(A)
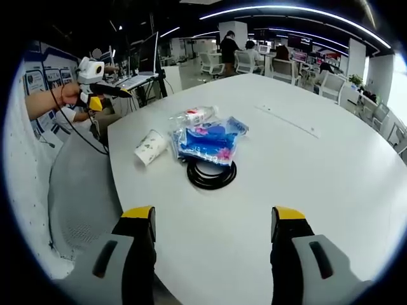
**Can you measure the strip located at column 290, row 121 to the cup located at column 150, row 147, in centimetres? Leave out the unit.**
47.7

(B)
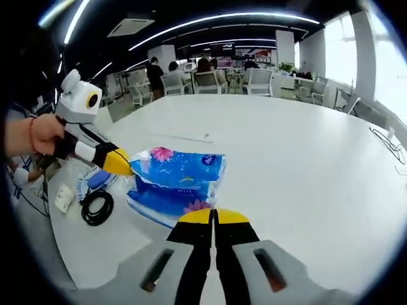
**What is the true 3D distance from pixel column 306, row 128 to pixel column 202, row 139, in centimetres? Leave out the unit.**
39.7

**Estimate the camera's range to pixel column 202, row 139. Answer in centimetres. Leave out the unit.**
42.3

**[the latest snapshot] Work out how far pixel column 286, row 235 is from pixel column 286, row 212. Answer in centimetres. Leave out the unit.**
4.7

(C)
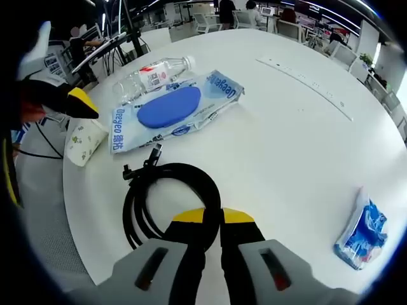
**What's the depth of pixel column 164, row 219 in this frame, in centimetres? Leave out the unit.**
12.0

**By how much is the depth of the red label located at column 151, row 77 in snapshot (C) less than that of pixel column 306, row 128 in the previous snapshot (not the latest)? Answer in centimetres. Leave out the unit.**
21.7

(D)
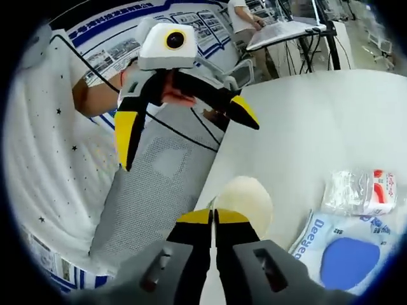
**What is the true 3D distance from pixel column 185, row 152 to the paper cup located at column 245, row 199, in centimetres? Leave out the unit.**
20.1

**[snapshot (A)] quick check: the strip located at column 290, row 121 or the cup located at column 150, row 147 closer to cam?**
cup

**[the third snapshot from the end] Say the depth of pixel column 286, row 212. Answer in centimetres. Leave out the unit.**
19.5

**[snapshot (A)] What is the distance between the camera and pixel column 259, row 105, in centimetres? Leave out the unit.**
53.8

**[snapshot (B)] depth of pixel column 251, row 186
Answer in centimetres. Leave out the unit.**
25.7

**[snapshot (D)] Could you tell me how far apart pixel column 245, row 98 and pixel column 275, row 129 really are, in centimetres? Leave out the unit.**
18.5

